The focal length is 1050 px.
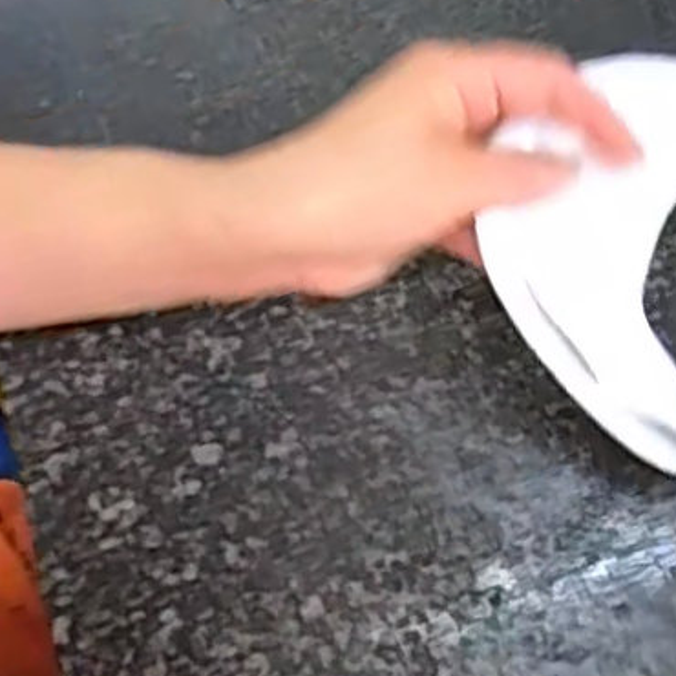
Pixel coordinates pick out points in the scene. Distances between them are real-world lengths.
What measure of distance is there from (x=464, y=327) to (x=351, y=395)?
0.174 feet

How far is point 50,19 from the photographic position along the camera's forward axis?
1.528 ft

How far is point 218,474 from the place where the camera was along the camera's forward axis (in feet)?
1.329

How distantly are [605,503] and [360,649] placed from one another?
0.107m

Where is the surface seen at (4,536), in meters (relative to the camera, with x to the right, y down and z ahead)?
(-0.163, 0.097, 0.529)

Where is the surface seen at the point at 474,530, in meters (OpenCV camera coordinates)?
(0.052, 0.073, 0.400)

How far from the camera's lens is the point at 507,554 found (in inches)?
15.64

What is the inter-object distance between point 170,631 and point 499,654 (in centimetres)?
12.0

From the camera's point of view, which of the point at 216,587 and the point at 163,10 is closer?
the point at 216,587

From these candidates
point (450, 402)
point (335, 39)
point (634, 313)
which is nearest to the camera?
point (634, 313)

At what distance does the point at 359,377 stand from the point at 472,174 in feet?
0.370

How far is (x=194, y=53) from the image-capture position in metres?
0.453

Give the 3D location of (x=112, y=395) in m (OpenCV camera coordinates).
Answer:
(-0.087, 0.022, 0.413)

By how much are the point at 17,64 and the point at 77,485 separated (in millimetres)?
187

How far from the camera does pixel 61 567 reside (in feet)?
1.294

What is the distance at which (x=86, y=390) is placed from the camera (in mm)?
413

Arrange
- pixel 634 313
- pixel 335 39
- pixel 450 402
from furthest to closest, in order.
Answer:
pixel 335 39
pixel 450 402
pixel 634 313

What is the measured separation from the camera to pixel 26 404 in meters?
0.411

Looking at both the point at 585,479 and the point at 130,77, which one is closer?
the point at 585,479

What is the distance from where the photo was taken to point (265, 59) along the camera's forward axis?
45.4 centimetres

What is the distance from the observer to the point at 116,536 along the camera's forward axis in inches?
15.71

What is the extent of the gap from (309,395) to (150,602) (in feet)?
0.313
